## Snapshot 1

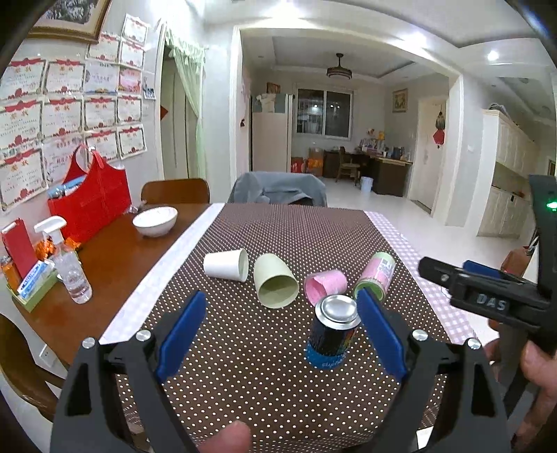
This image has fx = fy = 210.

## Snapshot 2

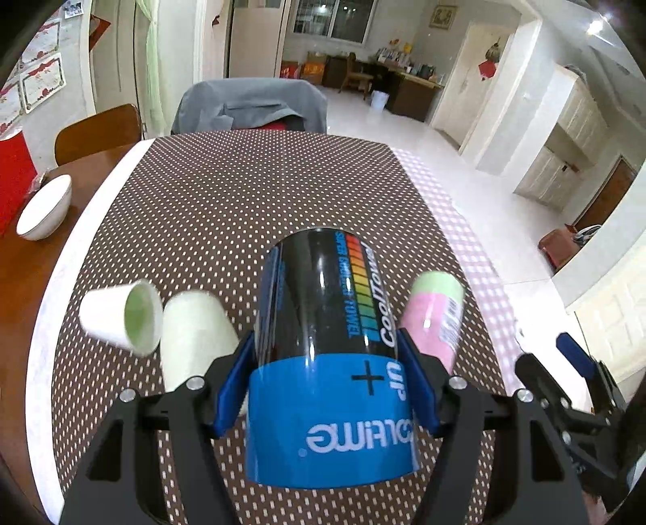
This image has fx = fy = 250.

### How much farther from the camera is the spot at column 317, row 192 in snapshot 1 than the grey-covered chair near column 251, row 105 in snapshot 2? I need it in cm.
47.6 centimetres.

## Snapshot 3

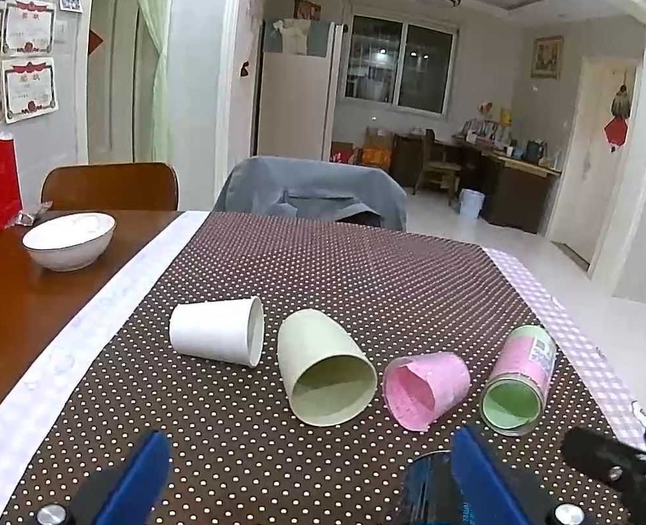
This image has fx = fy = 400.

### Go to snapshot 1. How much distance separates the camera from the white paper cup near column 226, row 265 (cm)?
Approx. 43.9 centimetres.

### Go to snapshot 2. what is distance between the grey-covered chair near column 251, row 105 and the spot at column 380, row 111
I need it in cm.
Approx. 321.1 centimetres.

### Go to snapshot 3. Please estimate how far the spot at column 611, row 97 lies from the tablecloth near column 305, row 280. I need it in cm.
Approx. 408.5 centimetres.

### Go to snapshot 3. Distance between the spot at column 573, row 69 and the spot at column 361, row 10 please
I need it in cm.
Approx. 258.2 centimetres.

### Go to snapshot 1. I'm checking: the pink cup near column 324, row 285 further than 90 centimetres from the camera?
No.

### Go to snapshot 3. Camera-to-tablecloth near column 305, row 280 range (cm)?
Approx. 60.7 centimetres.

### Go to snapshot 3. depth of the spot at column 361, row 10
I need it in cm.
Approx. 432.8 centimetres.

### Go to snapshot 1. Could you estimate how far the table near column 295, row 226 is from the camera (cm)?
Approx. 73.3 centimetres.

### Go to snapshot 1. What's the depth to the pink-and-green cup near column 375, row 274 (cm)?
Approx. 39.2 centimetres.

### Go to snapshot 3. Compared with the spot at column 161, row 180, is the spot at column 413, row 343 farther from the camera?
No.

